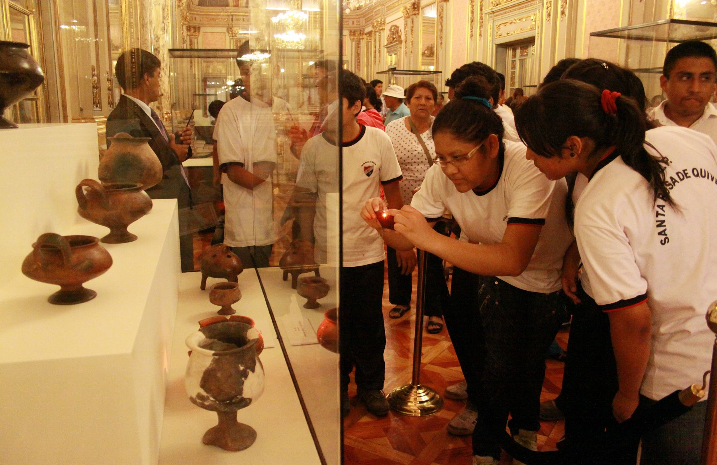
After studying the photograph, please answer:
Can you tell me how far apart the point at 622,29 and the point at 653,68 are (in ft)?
1.52

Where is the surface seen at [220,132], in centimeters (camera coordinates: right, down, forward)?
(-74, -53, 293)

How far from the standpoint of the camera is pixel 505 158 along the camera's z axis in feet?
6.10

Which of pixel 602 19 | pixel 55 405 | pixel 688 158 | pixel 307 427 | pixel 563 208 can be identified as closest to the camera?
pixel 55 405

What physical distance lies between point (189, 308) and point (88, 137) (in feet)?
3.00

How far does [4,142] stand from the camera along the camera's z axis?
151 centimetres

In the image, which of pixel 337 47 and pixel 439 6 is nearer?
pixel 337 47

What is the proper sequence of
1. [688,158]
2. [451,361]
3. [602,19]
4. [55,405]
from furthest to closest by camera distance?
1. [602,19]
2. [451,361]
3. [688,158]
4. [55,405]

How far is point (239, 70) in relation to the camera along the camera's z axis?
3.23 meters

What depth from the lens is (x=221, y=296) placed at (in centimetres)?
238

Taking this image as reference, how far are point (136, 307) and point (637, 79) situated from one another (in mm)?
1622

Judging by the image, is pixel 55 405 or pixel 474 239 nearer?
pixel 55 405

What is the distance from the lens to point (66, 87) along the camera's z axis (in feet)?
13.3

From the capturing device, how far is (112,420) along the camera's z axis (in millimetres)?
1108

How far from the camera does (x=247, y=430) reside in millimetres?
1520

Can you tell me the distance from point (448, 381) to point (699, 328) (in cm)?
184

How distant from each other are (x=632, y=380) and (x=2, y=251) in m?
1.66

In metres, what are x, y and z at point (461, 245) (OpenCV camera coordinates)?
(0.33, 0.04, 1.75)

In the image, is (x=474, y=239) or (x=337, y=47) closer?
(x=337, y=47)

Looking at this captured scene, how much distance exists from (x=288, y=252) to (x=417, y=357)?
38.2 inches

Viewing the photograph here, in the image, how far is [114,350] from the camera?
3.56 ft

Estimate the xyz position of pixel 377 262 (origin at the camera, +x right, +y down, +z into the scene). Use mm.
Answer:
(90, 138, 2545)

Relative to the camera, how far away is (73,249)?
1.25 m
